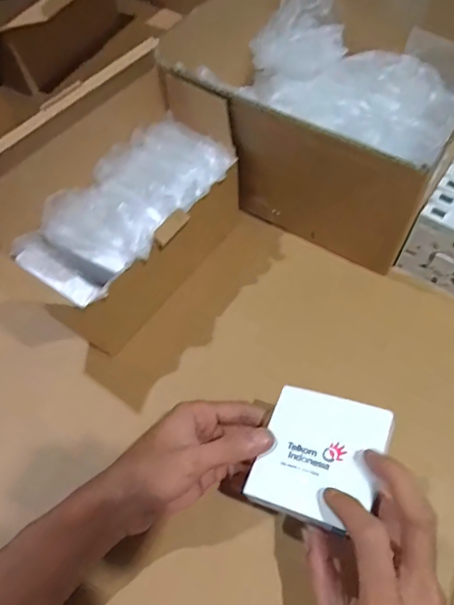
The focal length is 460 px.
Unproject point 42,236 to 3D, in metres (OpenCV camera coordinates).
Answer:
(-0.162, -0.058, 0.416)

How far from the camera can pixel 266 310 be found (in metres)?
0.480

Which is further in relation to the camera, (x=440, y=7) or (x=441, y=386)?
(x=440, y=7)

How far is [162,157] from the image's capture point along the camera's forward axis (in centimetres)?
44.3

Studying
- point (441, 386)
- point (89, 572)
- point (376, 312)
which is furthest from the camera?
point (376, 312)

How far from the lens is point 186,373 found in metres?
0.451

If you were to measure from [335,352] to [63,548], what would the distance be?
0.960ft

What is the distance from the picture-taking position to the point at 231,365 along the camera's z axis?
1.501 ft

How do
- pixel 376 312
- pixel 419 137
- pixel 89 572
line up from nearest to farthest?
pixel 89 572, pixel 376 312, pixel 419 137

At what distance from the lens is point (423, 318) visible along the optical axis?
1.524 ft

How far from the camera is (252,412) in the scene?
1.235 feet

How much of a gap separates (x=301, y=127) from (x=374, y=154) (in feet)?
0.223

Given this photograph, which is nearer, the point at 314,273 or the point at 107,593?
the point at 107,593

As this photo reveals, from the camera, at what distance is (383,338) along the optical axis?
0.465 m

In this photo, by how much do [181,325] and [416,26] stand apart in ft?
1.594

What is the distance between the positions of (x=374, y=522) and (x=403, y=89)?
51.1 cm

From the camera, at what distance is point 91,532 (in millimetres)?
320

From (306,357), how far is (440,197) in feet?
0.668

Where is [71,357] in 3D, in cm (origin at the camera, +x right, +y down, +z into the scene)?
(-15.1, 5.4, 45.8)

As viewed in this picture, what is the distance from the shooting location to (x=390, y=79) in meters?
0.561

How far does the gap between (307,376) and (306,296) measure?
8.7 cm

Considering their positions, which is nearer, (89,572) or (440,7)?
(89,572)

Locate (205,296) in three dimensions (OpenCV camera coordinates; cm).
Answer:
(-2.2, -0.7, 48.3)
